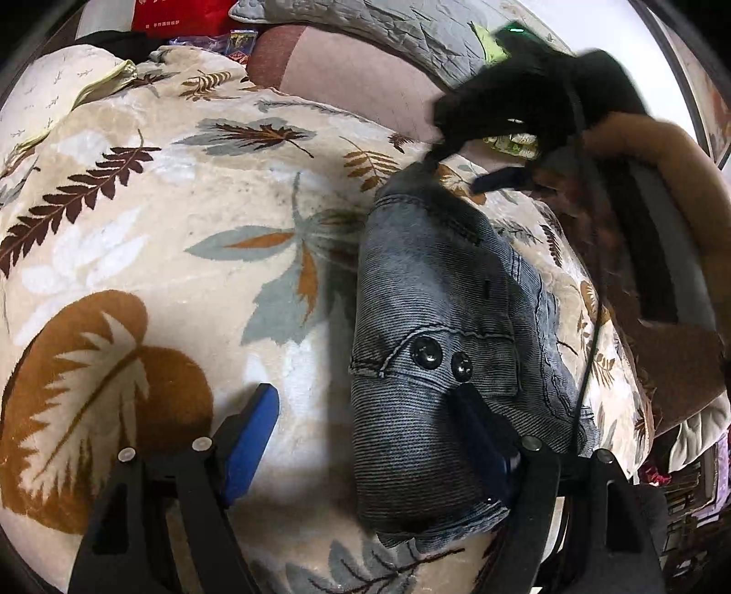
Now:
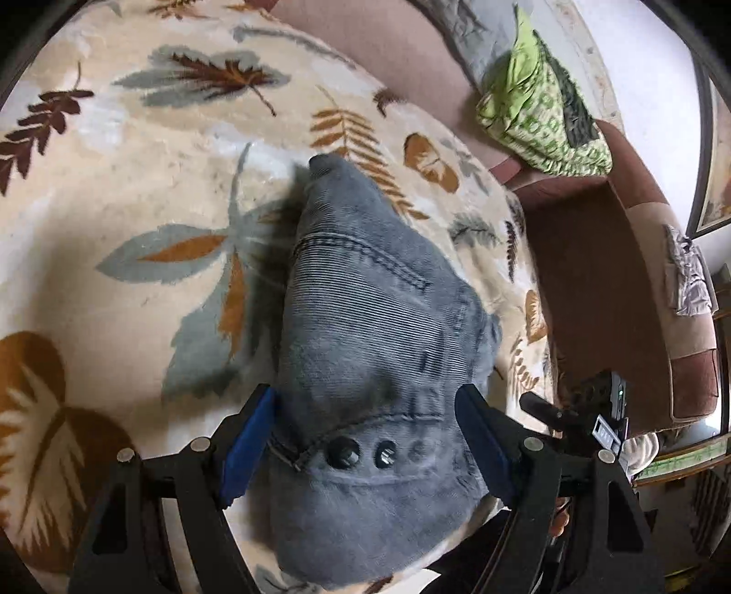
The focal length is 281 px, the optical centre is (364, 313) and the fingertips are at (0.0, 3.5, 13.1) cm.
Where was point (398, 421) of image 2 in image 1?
[471, 337]
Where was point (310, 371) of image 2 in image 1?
[388, 285]
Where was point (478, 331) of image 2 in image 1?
[535, 290]
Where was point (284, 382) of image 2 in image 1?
[363, 301]
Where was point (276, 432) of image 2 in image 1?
[356, 351]
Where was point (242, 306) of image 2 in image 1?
[315, 279]
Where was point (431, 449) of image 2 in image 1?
[509, 365]
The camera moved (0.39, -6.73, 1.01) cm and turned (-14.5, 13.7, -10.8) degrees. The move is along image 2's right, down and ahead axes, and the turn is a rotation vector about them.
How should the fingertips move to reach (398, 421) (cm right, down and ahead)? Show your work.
In image 1: (471, 337)
Lens distortion: small
Corrected for the turn = (471, 337) rotated by (14.5, -13.7, 10.8) degrees = (400, 279)
Disparity in y = 279 - 421 = -142 px
Pixels from centre = 279 - 313 = -34 px
Depth = (focal length * move down - pixels from centre * move ahead) / disparity = (281 * (-6.73) - (-34) * 1.01) / (-142) = (-1891.13 - (-34.34)) / (-142) = -1856.79 / (-142) = 13.1 cm
Right of the camera ~ 1.7 cm
Down from the camera ~ 5.3 cm
From the fingertips = (right, down, depth) - fingertips = (1.7, 5.3, 13.1) - (0.0, 3.5, 13.1) = (1.7, 1.8, 0.0) cm
Between the fingers? maybe
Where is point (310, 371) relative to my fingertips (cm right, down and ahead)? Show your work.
In image 1: (388, 285)
Lens distortion: small
Corrected for the turn = (388, 285) rotated by (14.5, -13.7, 10.8) degrees = (332, 208)
Disparity in y = 208 - 371 = -163 px
Pixels from centre = 208 - 313 = -105 px
Depth = (focal length * move down - pixels from centre * move ahead) / disparity = (281 * (-6.73) - (-105) * 1.01) / (-163) = (-1891.13 - (-106.05)) / (-163) = -1785.08 / (-163) = 11.0 cm
Right of the camera = (x - centre x) * depth / focal length = (310 - 364) * 11.0 / 281 = -2.1 cm
Down from the camera = (y - centre y) * depth / focal length = (371 - 313) * 11.0 / 281 = 2.3 cm
From the fingertips = (right, down, depth) - fingertips = (-2.1, 2.3, 11.0) - (0.0, 3.5, 13.1) = (-2.1, -1.2, -2.1) cm
Between the fingers? maybe
